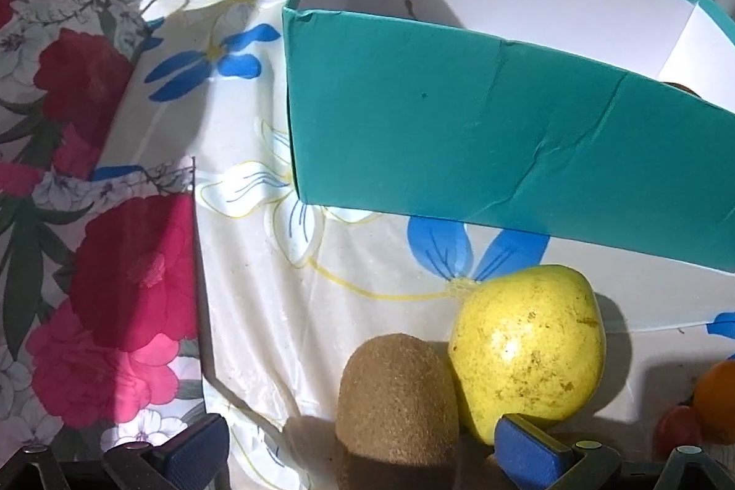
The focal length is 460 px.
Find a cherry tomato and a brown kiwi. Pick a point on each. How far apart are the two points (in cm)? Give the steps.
Cherry tomato: at (679, 427), depth ≈ 16.9 cm
Brown kiwi: at (398, 408), depth ≈ 15.1 cm
Difference in the image plane ≈ 13.5 cm
Depth difference = 16.9 − 15.1 = 1.8 cm
Straight-line distance = √(difference in the image plane² + depth difference²) = √(13.5² + 1.8²) = 13.6 cm
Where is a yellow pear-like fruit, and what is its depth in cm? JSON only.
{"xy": [529, 338], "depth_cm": 14.8}
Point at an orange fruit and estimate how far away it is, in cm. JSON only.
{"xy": [727, 400], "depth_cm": 16.1}
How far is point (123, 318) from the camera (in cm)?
19.9
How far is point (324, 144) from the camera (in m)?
0.194
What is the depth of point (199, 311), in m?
0.204
